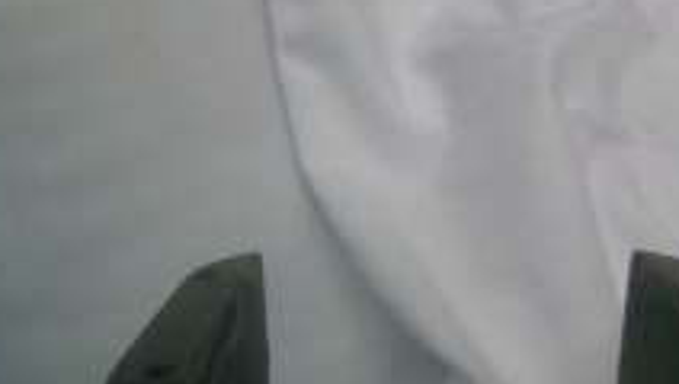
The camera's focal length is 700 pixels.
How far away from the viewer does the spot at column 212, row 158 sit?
The depth is 0.170 meters.

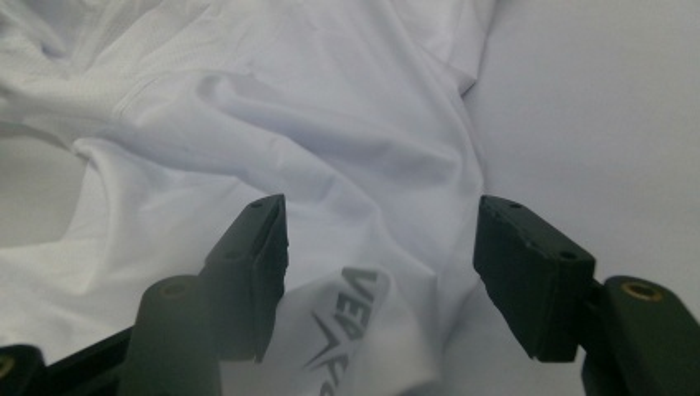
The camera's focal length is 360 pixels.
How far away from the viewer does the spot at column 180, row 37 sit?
The depth is 0.232 meters.

